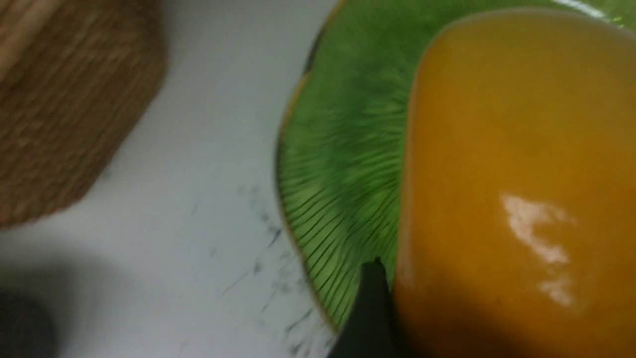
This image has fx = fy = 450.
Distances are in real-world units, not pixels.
- point 10,64–point 104,83 distance: 2.4 inches
- Euclidean point 218,205–point 17,250: 4.8 inches
- point 218,205 depth: 10.6 inches
- farther from lens, point 10,64 or point 17,250: point 17,250
- larger camera distance point 202,268 or point 104,83: point 202,268
